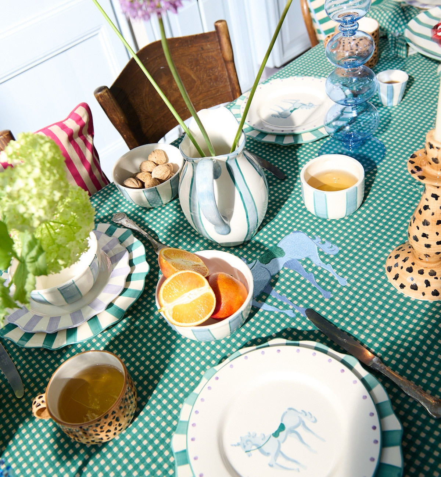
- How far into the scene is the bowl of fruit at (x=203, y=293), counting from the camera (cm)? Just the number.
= 87.3
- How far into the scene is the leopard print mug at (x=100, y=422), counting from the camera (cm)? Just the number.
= 79.7
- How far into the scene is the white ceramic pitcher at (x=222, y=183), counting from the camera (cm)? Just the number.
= 93.5
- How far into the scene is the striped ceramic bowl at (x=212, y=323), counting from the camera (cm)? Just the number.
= 91.1
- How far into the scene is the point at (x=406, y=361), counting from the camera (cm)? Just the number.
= 84.8
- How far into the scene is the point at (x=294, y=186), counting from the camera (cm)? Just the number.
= 109.7
